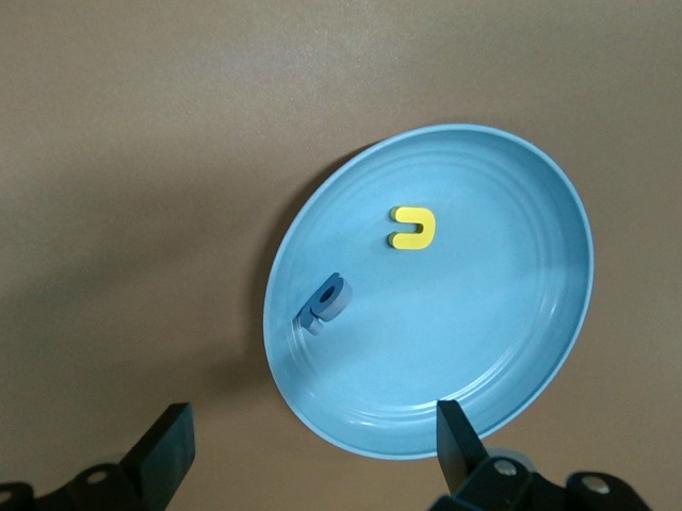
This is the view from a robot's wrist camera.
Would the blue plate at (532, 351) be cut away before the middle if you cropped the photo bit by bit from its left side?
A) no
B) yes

A

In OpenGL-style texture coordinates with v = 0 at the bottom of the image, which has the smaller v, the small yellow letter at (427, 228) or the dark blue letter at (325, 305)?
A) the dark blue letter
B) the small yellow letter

A

